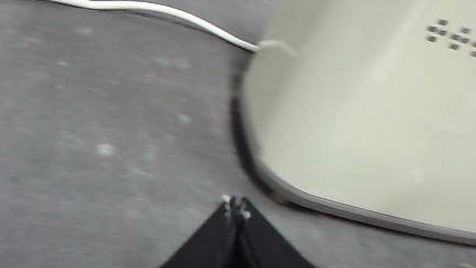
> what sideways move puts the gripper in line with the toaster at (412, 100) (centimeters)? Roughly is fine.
10cm to the right
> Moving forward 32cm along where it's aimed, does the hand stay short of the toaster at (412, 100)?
nope
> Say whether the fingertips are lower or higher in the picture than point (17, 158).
lower
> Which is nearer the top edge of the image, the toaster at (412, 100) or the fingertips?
the toaster at (412, 100)
